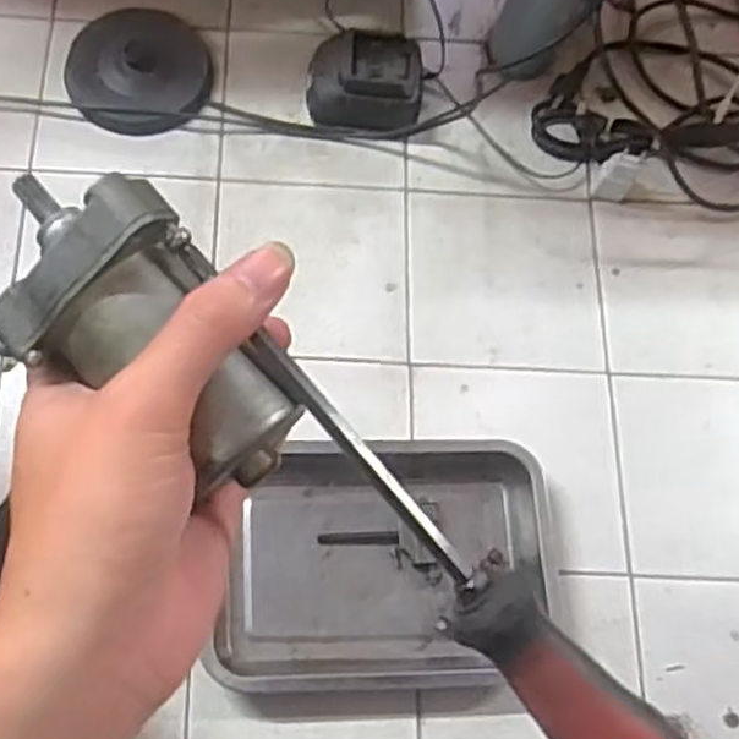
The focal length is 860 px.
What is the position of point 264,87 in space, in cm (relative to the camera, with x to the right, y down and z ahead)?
(-11.5, -30.5, 93.1)

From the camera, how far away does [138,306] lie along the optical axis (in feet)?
0.820

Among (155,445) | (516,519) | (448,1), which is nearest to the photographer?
(155,445)

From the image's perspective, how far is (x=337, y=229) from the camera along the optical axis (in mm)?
893

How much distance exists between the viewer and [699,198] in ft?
3.126

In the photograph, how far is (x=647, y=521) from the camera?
0.837m

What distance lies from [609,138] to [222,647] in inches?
25.65

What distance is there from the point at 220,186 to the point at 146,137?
10.0cm

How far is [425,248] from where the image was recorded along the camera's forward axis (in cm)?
90.2

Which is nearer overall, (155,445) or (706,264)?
(155,445)

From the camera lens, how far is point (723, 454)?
873 millimetres

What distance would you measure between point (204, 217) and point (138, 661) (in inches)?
26.66

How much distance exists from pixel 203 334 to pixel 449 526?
0.593m

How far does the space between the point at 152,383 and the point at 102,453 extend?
0.023 metres

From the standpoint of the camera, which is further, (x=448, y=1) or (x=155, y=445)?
(x=448, y=1)

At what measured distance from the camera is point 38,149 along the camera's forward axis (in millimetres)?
874

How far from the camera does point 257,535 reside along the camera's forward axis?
0.778 m

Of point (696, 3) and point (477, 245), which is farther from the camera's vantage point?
point (696, 3)

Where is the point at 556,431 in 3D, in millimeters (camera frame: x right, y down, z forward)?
(176, 60, 850)

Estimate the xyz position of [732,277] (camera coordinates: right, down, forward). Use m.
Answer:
(0.371, -0.095, 0.946)

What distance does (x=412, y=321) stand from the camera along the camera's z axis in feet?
2.870

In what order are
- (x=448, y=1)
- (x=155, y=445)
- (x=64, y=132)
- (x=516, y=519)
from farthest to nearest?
(x=448, y=1)
(x=64, y=132)
(x=516, y=519)
(x=155, y=445)

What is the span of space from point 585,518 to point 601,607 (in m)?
0.081
